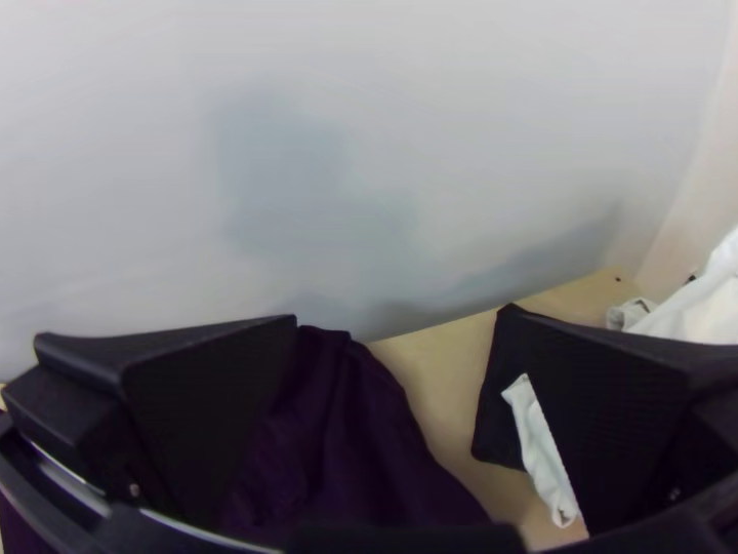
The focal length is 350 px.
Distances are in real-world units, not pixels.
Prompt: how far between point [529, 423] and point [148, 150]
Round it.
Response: Somewhere around 13 inches.

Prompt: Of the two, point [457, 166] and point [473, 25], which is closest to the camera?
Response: It's point [473, 25].

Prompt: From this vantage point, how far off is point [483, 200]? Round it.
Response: Close to 13 inches.

